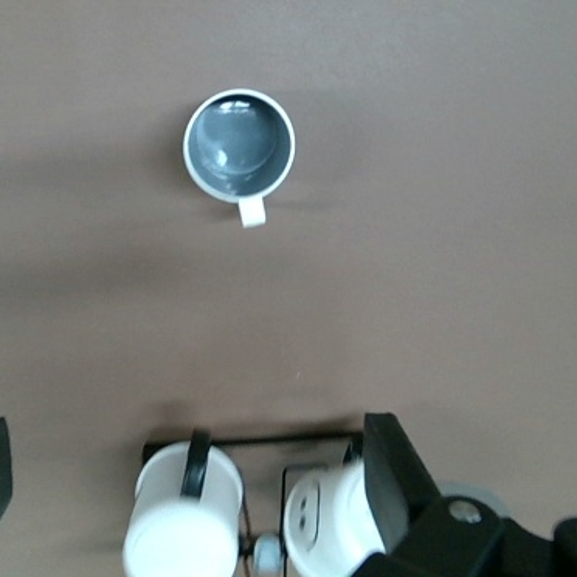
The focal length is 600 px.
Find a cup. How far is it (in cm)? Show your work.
Location: (190, 487)
Edge pixels: (136, 502), (240, 510)
Size in pixels = sqrt((240 - 136)**2 + (510 - 502)**2) = 104 px
True size ~ 8.3 cm
Distance = focal length * true size / size in pixels = 600 * 8.3 / 104 = 47.9 cm
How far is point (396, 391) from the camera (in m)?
0.588
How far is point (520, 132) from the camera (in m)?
0.537
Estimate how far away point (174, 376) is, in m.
0.586
